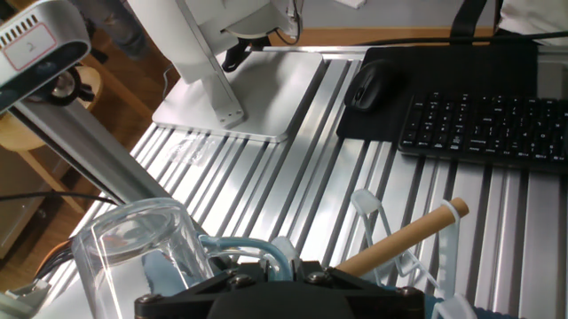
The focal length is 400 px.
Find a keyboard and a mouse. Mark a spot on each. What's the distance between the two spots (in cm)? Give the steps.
Keyboard: at (501, 131), depth ~ 50.1 cm
Mouse: at (371, 89), depth ~ 60.1 cm
Offset across the image ~ 15.7 cm
Depth offset = 60.1 - 50.1 = 10.0 cm
Total distance = sqrt(offset across the image**2 + depth offset**2) = sqrt(15.7**2 + 10.0**2) = 18.6 cm
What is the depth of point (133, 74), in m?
2.527
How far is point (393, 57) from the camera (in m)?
0.671
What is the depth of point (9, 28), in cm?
18.7
